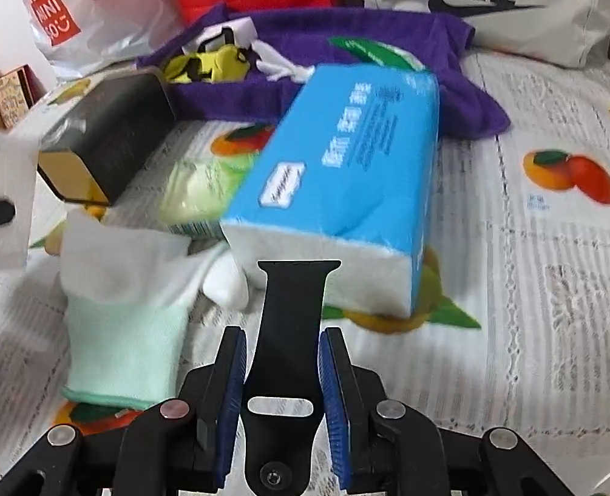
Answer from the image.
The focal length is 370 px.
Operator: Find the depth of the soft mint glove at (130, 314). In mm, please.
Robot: 185 mm
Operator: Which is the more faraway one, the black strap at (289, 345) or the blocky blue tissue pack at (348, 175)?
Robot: the blocky blue tissue pack
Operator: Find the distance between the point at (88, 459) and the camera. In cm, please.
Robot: 6.2 cm
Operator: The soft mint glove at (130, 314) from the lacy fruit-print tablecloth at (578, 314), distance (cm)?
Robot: 24.6 cm
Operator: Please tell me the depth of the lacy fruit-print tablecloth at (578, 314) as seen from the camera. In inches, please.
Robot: 6.4 in
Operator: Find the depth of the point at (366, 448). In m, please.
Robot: 0.071 m
